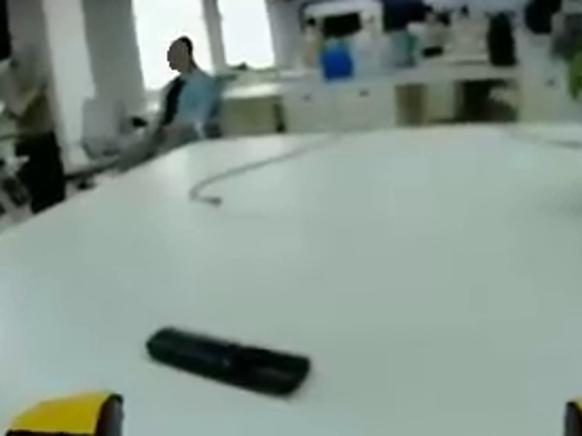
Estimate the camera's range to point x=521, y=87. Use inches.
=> Around 87.6 inches.
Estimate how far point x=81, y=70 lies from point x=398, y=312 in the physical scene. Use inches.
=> Around 148.2 inches.
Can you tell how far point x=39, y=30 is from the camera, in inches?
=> Around 137.7 inches.
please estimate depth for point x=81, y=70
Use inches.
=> Around 132.5 inches.
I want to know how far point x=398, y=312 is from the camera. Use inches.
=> Around 15.0 inches.
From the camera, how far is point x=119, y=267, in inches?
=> Around 22.5 inches.
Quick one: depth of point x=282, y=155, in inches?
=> Around 40.8 inches.
